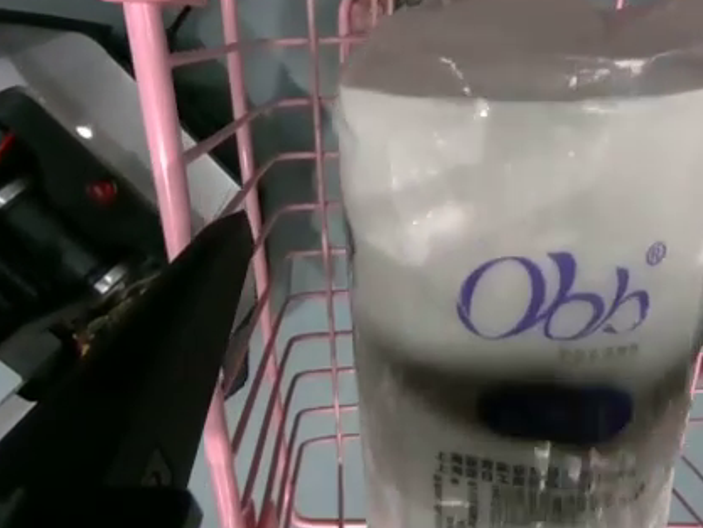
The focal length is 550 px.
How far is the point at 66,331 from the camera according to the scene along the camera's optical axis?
87.9 centimetres

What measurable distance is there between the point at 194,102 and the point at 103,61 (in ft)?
0.470

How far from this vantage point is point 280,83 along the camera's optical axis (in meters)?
0.738

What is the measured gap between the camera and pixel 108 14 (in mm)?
695

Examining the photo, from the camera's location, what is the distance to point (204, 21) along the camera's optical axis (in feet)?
2.297

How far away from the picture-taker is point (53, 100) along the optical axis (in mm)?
614

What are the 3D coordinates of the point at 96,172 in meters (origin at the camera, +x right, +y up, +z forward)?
(-0.285, 0.103, 0.656)

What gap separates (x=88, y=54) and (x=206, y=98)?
0.519ft

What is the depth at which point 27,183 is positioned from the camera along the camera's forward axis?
26.95 inches

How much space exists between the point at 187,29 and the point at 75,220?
0.270m

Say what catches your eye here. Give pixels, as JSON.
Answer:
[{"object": "pink wire cart", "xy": [159, 150]}, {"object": "clear-wrapped white tissue pack", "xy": [547, 285]}]

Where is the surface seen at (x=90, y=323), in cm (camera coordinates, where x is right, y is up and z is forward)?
(-38.0, -8.6, 85.8)

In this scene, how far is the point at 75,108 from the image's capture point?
61.7 cm

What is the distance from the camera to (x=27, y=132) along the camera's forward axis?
0.650 meters

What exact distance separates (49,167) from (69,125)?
6.9cm
